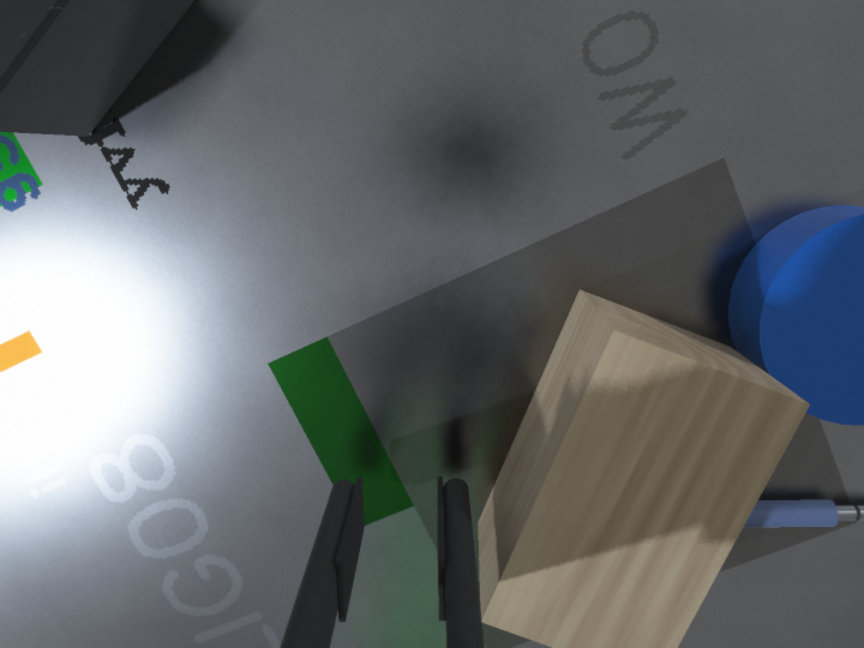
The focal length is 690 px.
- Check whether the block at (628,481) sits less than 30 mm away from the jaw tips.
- No
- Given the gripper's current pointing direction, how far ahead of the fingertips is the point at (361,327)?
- Roughly 13 mm ahead of the tips.
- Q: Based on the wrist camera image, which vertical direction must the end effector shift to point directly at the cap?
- I'd say up.
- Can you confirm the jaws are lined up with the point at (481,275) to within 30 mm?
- No
